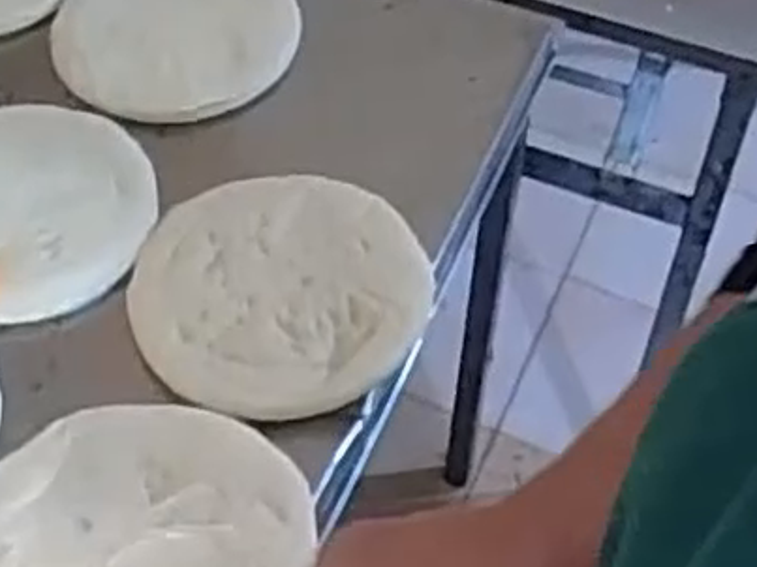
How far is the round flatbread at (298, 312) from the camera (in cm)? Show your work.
Edge pixels: (125, 293), (435, 293)
Real span ~ 21.0 cm
Apparent span = 435 - 125 = 310 px
Focal length ~ 1240 px
Depth = focal length * real span / apparent span = 1240 * 21.0 / 310 = 84.0 cm
